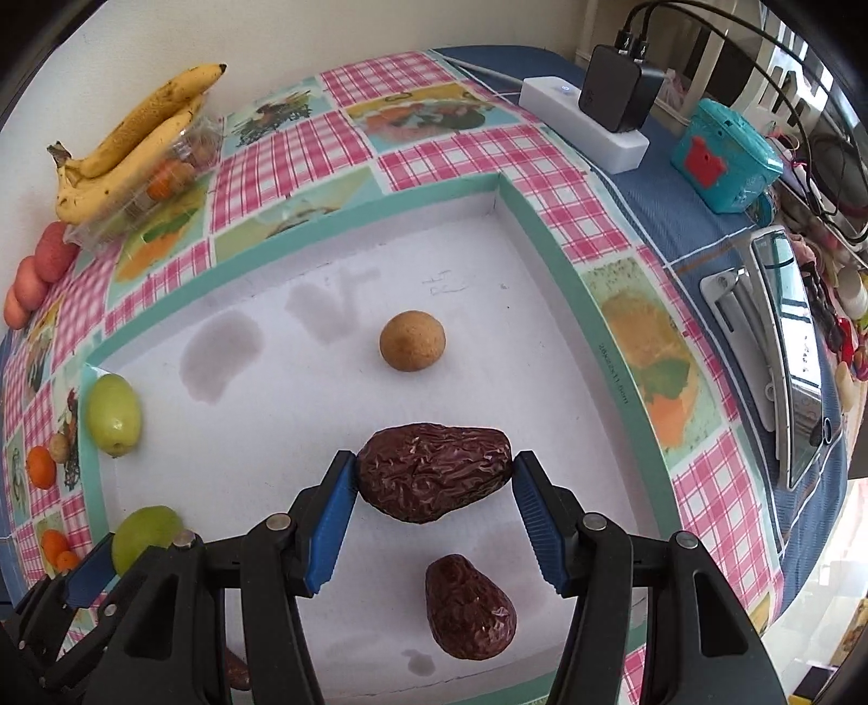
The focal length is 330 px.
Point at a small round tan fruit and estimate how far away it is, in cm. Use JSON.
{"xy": [413, 340], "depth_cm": 12.7}
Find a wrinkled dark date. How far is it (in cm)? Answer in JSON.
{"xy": [434, 470], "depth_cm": 10.0}
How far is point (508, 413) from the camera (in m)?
0.139
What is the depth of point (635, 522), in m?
0.121
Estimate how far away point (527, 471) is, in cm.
9.7
